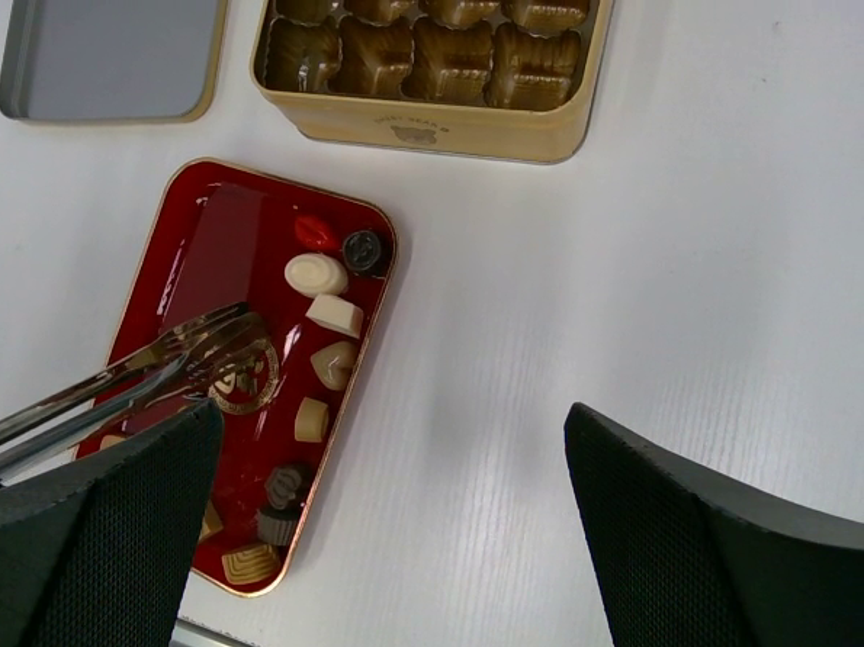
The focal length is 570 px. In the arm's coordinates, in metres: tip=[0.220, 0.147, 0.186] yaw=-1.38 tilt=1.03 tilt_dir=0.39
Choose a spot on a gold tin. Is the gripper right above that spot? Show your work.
Gold tin: pixel (410, 124)
Spot straight below the gripper: (494, 416)
Offset right in the picture ≈ -0.036 m
Offset up in the picture ≈ 0.154 m
Picture right, in the arm's axes = (cos(yaw), sin(yaw)) = (cos(-1.38), sin(-1.38)) = (0.190, -0.982)
Picture up, in the arm's axes = (-sin(yaw), cos(yaw)) = (0.982, 0.190)
Move = offset right × picture right + offset up × picture up = -0.036 × (0.190, -0.982) + 0.154 × (0.982, 0.190) = (0.144, 0.065) m
New position = tip + move = (0.220, 0.147) + (0.144, 0.065) = (0.364, 0.212) m
Distance to move = √(0.144² + 0.065²) = 0.158 m
Lined up (within 0.02 m)? 0.158 ≥ 0.02, so no
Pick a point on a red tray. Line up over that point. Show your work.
Red tray: pixel (222, 240)
Spot straight below the gripper: (494, 416)
Offset right in the picture ≈ -0.174 m
Offset up in the picture ≈ 0.114 m
Picture right, in the arm's axes = (cos(yaw), sin(yaw)) = (cos(-1.38), sin(-1.38)) = (0.190, -0.982)
Picture up, in the arm's axes = (-sin(yaw), cos(yaw)) = (0.982, 0.190)
Move = offset right × picture right + offset up × picture up = -0.174 × (0.190, -0.982) + 0.114 × (0.982, 0.190) = (0.079, 0.193) m
New position = tip + move = (0.220, 0.147) + (0.079, 0.193) = (0.299, 0.340) m
Distance to move = √(0.079² + 0.193²) = 0.209 m
Lined up before moving (within 0.02 m)? 0.209 ≥ 0.02, so no
